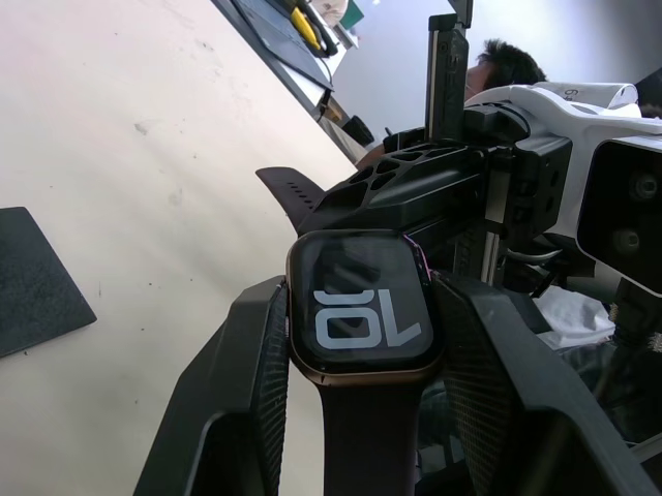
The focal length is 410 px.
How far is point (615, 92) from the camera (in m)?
0.179
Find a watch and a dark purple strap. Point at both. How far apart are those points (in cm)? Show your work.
Watch: at (366, 336), depth ≈ 8.5 cm
Dark purple strap: at (370, 423), depth ≈ 8.7 cm
Offset across the image ≈ 1.9 cm
Depth offset = 8.7 - 8.5 = 0.2 cm
Total distance = √(offset across the image² + depth offset²) = √(1.9² + 0.2²) = 1.9 cm
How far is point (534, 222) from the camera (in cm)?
13.8
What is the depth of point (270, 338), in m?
0.076
